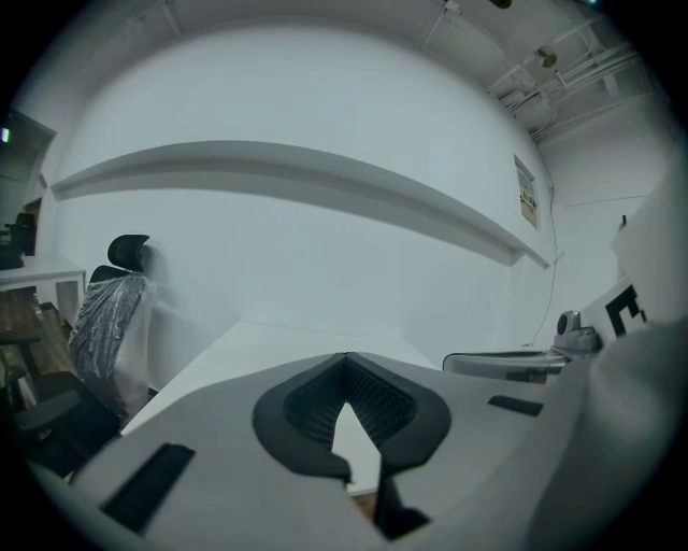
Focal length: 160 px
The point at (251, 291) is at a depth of 65.3cm.
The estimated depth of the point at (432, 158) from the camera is 59.7cm.
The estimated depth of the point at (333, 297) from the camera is 72.2cm.
